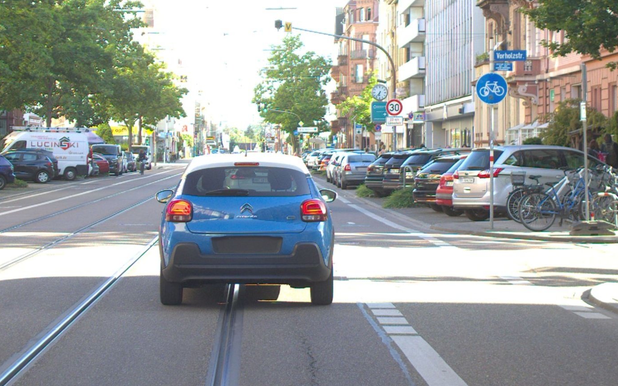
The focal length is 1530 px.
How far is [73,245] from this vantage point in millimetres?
23851

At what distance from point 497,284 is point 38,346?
7196mm

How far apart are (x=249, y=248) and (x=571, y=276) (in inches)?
247

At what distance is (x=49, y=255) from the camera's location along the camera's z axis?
2183 centimetres

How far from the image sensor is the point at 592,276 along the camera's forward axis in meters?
19.0

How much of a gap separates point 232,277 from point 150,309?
102cm

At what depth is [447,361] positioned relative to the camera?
11.1 meters

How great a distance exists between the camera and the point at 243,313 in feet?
48.4

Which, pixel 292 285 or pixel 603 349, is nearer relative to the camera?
pixel 603 349

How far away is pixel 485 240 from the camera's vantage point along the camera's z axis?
2574 cm

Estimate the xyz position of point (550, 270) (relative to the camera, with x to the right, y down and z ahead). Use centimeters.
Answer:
(309, 98, 1972)

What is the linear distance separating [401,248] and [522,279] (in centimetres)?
514

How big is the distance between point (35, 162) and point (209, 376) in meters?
61.5

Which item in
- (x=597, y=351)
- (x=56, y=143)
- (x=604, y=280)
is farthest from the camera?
(x=56, y=143)

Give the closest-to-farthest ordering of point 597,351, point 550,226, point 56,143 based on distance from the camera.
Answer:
point 597,351 < point 550,226 < point 56,143

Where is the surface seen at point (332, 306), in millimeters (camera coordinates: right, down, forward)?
(224, 1070, 14542)

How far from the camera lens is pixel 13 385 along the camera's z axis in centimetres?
1001

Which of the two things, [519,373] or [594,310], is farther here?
[594,310]

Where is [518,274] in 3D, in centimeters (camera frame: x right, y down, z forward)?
(260, 101, 1908)

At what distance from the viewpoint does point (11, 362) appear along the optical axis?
435 inches

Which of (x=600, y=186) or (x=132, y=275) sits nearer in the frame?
(x=132, y=275)

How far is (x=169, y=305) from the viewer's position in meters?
15.0

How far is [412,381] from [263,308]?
477 centimetres
